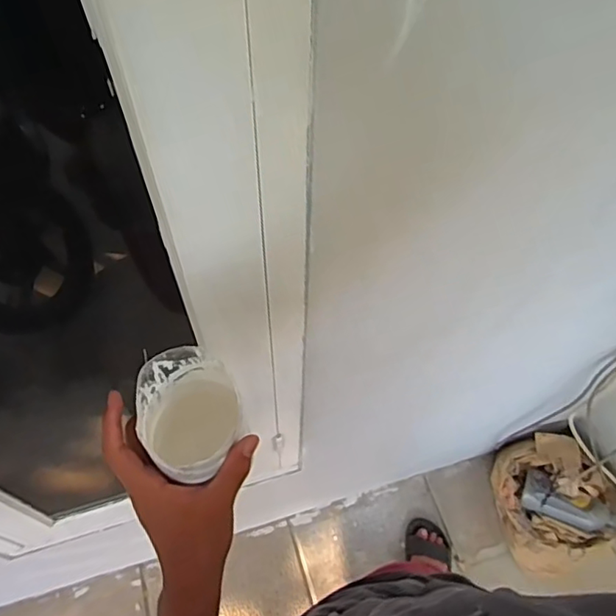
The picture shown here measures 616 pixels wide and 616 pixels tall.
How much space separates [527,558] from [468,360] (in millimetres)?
557

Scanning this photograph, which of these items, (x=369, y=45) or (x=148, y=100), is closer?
(x=148, y=100)

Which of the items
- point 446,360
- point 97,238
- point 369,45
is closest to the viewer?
point 369,45

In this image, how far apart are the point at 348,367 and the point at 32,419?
106.8cm

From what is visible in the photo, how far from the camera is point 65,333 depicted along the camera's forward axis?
1.976m

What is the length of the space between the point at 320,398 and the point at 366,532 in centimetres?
38.6

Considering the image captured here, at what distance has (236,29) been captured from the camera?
0.345 meters

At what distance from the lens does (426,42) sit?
1.039m

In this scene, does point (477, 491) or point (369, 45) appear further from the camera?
point (477, 491)

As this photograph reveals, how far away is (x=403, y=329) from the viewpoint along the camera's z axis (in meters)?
1.553

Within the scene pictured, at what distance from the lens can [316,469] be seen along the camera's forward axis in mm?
1696

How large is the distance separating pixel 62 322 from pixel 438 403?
4.204ft

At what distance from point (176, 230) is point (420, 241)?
98.1 cm

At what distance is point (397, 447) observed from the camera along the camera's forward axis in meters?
1.698

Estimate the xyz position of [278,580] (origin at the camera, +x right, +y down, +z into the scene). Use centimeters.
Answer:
(-8.1, 73.2, 157.6)

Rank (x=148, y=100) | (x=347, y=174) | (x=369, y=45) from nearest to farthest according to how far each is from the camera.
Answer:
1. (x=148, y=100)
2. (x=369, y=45)
3. (x=347, y=174)

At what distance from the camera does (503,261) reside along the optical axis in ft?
4.338

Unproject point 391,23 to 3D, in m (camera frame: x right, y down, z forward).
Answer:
(0.154, -0.527, 1.048)

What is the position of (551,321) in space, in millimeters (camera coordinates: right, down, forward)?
(561, 31, 1358)

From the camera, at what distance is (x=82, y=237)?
1.959 meters

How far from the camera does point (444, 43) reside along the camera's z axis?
102.8 cm

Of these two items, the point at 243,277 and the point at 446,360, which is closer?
the point at 243,277

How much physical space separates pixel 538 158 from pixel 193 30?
0.911m
